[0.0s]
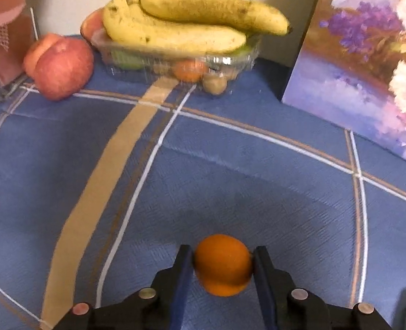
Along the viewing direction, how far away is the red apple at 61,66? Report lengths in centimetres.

19.3

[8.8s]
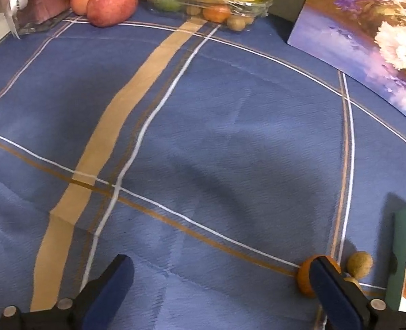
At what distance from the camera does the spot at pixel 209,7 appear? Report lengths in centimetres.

26.1

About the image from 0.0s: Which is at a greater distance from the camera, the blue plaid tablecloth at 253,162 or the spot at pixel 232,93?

spot at pixel 232,93

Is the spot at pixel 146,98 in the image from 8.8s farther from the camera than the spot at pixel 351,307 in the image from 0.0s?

yes

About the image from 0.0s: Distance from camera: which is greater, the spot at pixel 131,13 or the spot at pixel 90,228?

spot at pixel 131,13

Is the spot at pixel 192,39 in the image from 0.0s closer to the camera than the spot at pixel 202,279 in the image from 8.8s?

no

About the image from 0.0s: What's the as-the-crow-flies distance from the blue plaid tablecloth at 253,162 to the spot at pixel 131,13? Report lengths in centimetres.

21.3

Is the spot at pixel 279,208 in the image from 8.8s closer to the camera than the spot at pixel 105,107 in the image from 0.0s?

yes

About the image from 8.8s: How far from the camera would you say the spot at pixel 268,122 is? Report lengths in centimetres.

20.6

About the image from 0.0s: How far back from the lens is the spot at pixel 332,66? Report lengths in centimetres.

19.4

